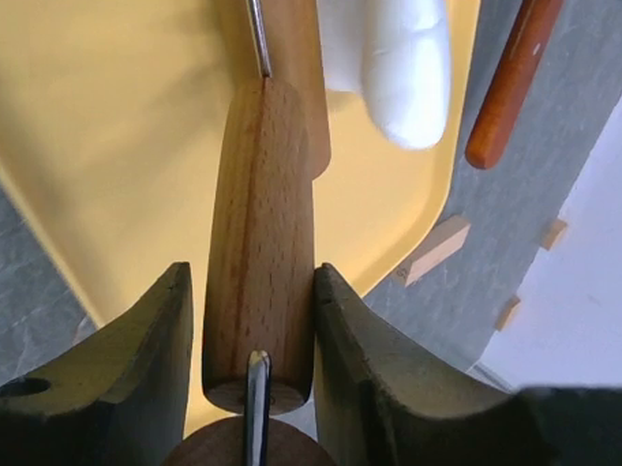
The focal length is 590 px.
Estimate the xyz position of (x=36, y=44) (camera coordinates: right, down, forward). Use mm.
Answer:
(-71, -49, 145)

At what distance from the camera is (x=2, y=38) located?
0.453 feet

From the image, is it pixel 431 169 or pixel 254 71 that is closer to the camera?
pixel 254 71

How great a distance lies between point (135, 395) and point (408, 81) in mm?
142

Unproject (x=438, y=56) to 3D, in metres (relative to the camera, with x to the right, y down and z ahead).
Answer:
(0.040, -0.056, 0.189)

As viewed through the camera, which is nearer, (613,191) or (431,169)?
(431,169)

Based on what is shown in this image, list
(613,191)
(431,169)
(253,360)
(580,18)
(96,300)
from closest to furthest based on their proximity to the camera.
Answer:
(253,360)
(96,300)
(431,169)
(580,18)
(613,191)

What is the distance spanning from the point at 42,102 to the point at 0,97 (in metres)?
0.012

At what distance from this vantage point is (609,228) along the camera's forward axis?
724 millimetres

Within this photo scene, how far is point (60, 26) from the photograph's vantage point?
14.8 centimetres

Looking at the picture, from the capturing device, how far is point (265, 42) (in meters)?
0.166

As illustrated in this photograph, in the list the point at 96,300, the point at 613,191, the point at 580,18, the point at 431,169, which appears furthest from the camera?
the point at 613,191

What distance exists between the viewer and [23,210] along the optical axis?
0.166 m

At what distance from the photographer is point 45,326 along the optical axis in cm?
20.5

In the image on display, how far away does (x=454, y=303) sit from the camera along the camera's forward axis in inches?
23.90

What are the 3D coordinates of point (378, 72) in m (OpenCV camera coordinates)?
(0.021, -0.051, 0.190)

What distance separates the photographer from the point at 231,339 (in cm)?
11.6

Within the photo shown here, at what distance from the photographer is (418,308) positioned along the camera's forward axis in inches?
20.86

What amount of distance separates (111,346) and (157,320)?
0.014 metres

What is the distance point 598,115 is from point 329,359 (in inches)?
23.36

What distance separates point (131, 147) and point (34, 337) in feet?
0.258

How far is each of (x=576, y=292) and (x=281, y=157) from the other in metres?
0.722

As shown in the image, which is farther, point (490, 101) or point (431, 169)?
point (431, 169)
